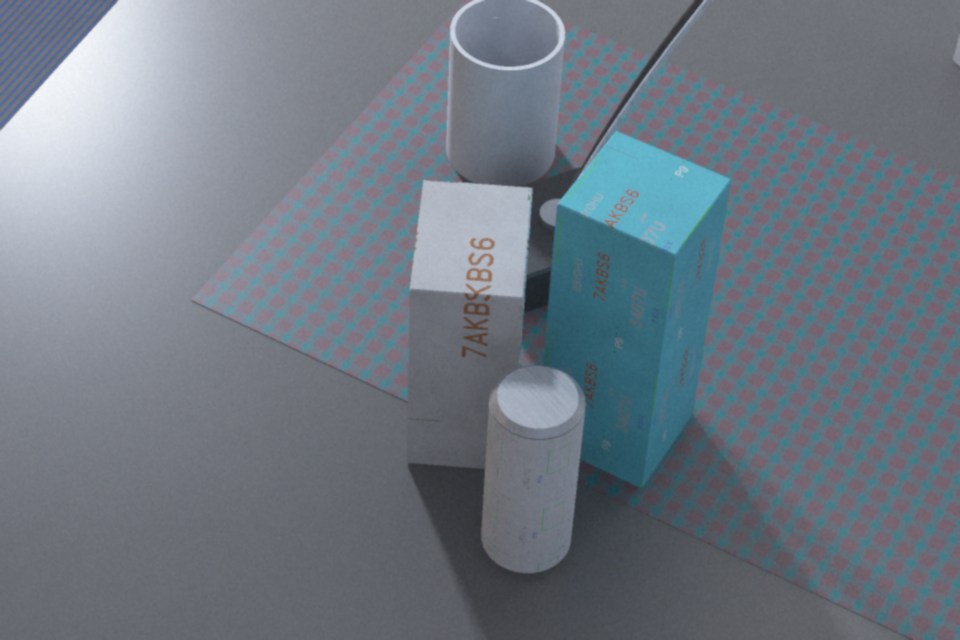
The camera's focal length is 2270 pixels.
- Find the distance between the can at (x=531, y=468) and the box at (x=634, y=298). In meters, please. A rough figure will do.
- 0.1 m
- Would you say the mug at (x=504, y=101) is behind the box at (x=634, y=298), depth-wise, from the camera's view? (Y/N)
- Y
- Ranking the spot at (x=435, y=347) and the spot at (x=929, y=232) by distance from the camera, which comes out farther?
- the spot at (x=929, y=232)
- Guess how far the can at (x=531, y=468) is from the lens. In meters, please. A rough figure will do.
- 1.3 m
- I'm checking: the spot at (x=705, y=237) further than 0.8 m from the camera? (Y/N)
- Y
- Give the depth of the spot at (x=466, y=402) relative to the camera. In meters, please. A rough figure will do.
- 1.3 m
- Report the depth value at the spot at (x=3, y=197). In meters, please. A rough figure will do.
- 1.5 m
